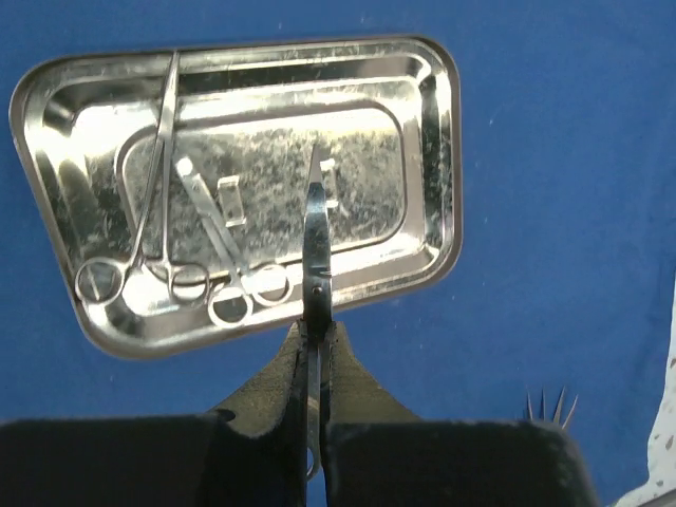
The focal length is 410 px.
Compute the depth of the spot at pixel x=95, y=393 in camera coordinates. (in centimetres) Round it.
25
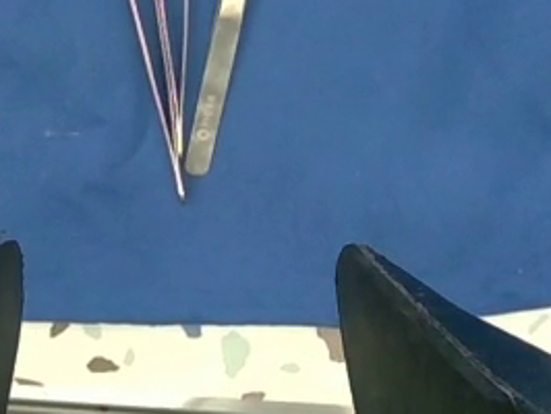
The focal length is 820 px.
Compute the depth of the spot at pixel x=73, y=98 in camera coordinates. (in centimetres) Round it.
31
